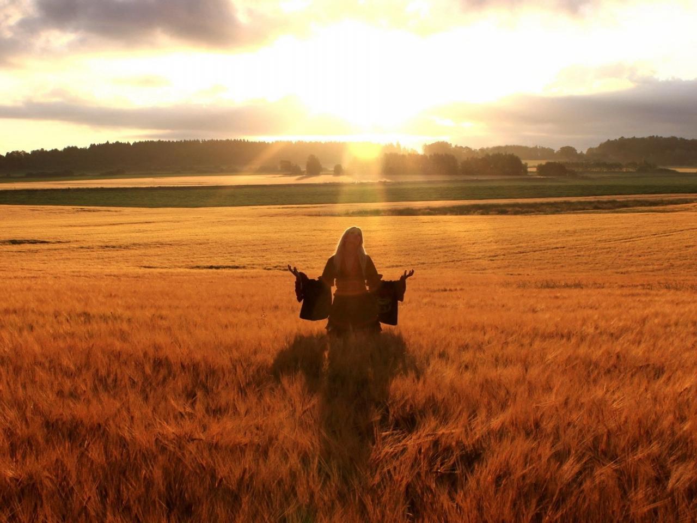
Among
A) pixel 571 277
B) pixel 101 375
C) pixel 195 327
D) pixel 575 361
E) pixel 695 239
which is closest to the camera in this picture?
pixel 101 375

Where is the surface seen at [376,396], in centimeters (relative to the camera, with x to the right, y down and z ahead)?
(16, 76, 320)

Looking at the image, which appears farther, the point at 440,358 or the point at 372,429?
the point at 440,358

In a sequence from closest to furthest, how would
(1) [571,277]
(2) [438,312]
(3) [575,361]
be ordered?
1. (3) [575,361]
2. (2) [438,312]
3. (1) [571,277]

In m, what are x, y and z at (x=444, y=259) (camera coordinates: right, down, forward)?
(4.96, -0.10, 29.33)

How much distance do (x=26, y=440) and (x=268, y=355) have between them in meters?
1.94

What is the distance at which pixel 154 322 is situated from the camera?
19.9 feet

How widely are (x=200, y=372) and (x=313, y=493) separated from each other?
5.66 ft

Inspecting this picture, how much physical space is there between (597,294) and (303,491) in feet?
47.5

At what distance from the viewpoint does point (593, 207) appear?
2117 inches

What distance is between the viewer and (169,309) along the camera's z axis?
8047 mm

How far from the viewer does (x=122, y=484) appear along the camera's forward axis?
80.4 inches

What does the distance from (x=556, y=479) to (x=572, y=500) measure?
123mm

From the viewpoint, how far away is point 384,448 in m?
2.41

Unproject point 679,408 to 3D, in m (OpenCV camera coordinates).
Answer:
(1.70, 0.76, 2.92)

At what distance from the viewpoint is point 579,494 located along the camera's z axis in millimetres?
2096

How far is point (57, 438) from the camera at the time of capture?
2414 millimetres

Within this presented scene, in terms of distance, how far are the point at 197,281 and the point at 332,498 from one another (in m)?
17.4

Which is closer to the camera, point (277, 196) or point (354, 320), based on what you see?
point (354, 320)

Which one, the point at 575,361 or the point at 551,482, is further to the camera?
the point at 575,361

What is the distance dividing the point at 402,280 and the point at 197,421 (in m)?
3.76

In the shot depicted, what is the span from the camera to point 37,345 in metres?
4.25

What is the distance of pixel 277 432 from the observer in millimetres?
2547
